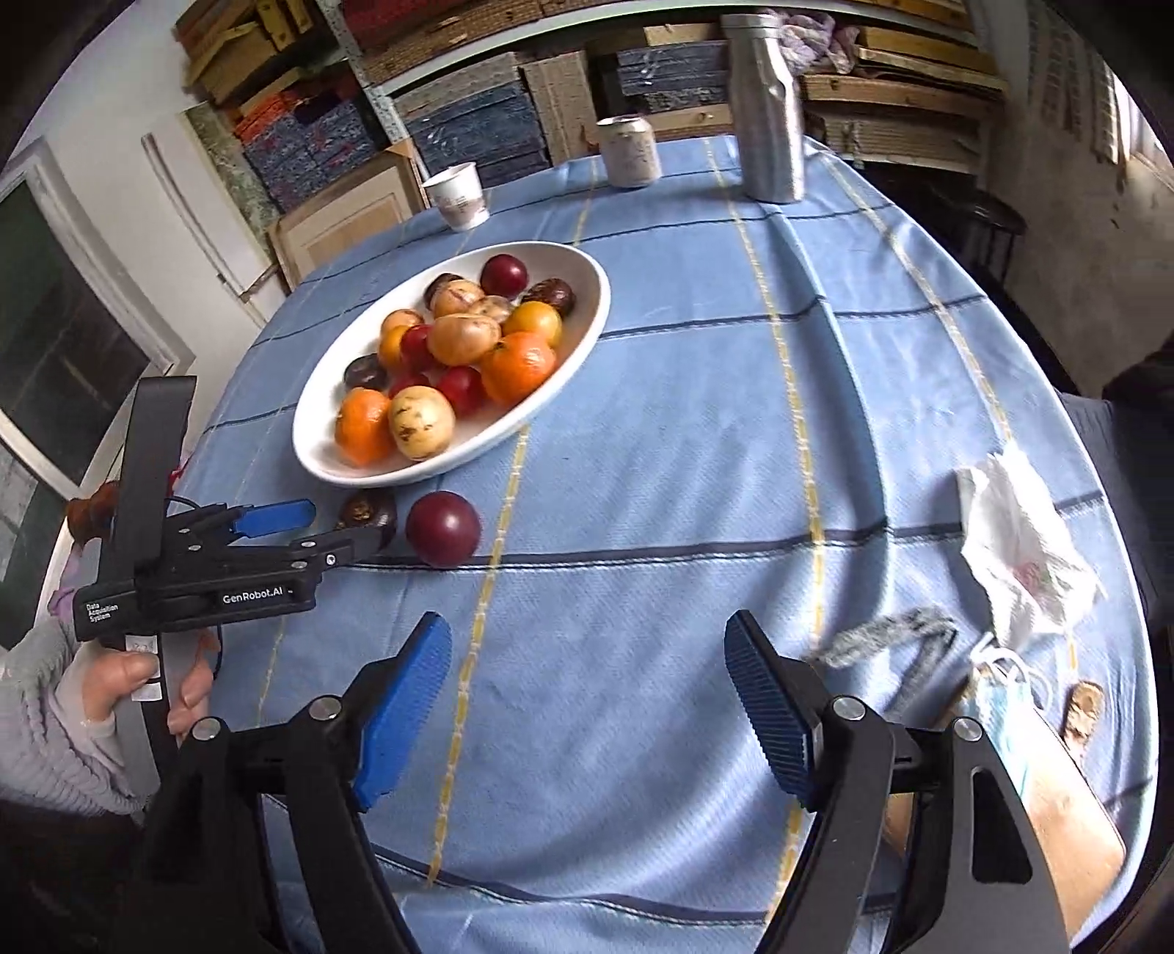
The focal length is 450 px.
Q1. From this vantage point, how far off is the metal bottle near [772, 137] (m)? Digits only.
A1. 0.30

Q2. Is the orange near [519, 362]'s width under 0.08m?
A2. yes

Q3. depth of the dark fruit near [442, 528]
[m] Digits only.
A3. 0.21

